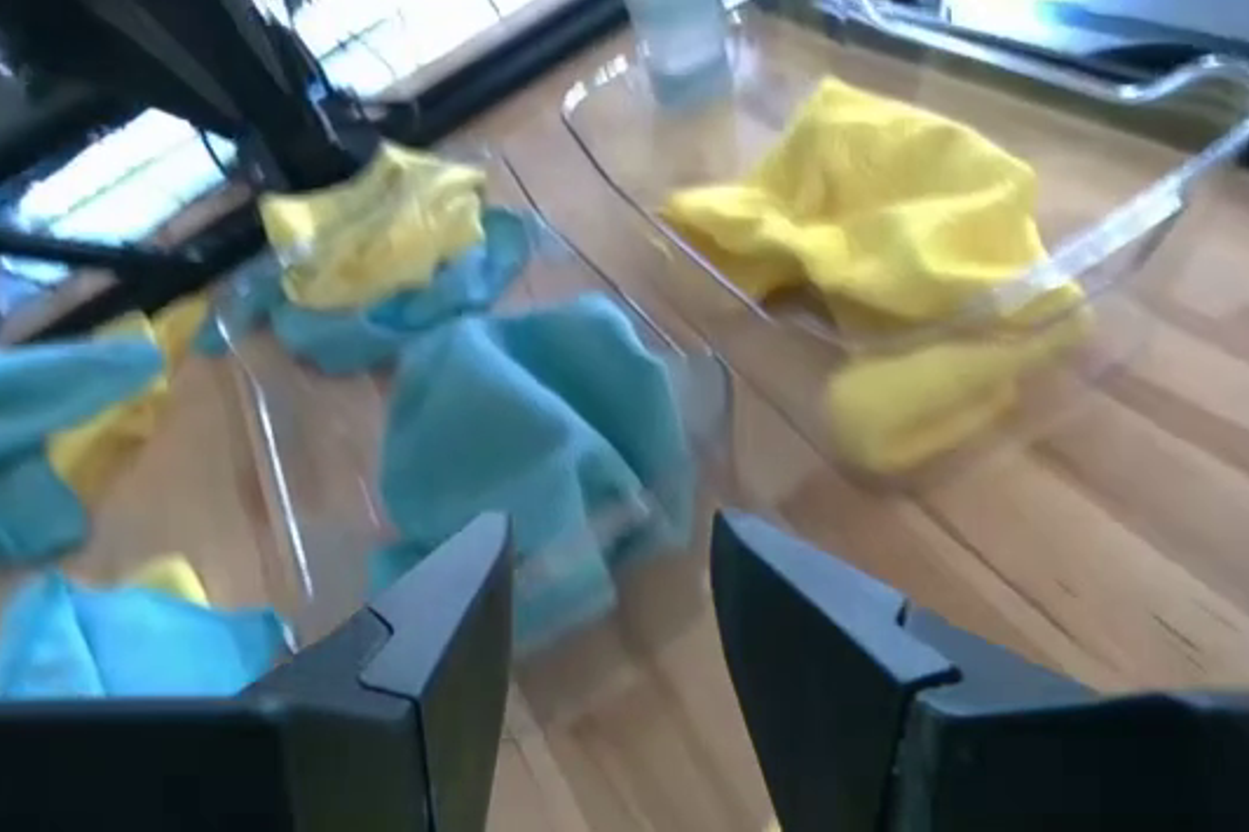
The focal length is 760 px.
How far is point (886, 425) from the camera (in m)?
0.296
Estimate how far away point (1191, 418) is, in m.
0.291
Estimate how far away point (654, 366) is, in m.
0.298
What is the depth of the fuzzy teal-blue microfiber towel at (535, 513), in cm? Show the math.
Real size ≈ 14.3 cm
Opposite edges: (526, 650), (549, 307)
Apparent size = √((549 - 526)² + (650 - 307)²) = 344 px
Depth = focal length · real size / apparent size = 760 · 14.3 / 344 = 31.6 cm
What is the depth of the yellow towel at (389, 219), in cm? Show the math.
Real size ≈ 14.5 cm
Opposite edges: (283, 255), (481, 189)
Apparent size = √((481 - 283)² + (255 - 189)²) = 209 px
Depth = focal length · real size / apparent size = 760 · 14.5 / 209 = 52.7 cm
